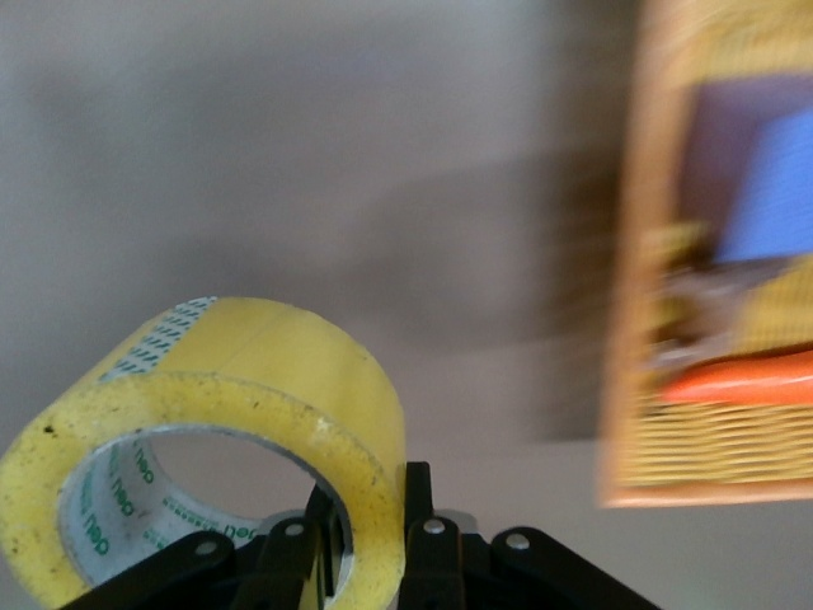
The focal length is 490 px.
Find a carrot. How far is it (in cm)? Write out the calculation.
Position in the image: (743, 379)
Edge pixels: (735, 359), (736, 405)
Size in pixels = √((736 - 735)² + (405 - 359)²) = 46 px
True size ≈ 2.9 cm
Depth = focal length · true size / size in pixels = 490 · 2.9 / 46 = 30.9 cm
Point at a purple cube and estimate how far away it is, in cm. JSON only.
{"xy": [750, 178], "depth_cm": 18.8}
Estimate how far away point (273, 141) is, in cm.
24.6
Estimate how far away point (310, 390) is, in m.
0.12
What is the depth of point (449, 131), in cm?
24.4
